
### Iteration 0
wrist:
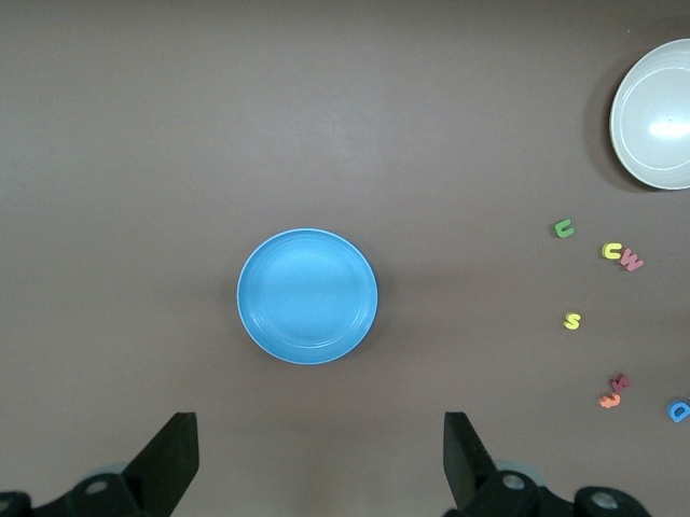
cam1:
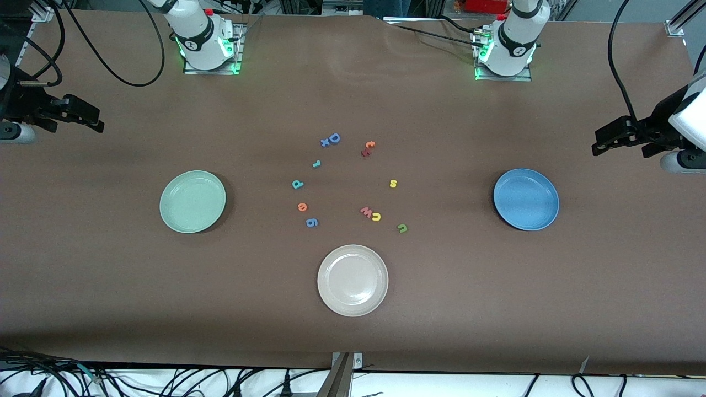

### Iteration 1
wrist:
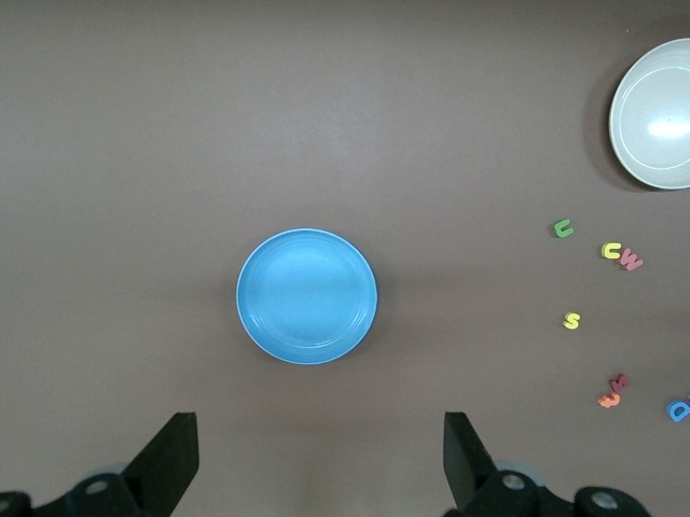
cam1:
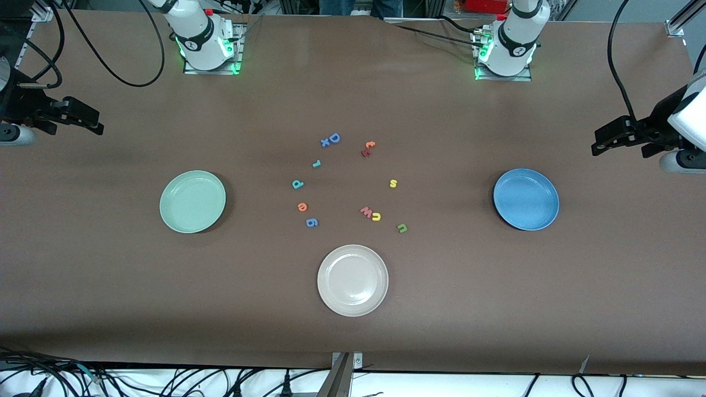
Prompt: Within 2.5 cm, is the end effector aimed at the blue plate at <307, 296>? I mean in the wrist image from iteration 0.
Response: nope

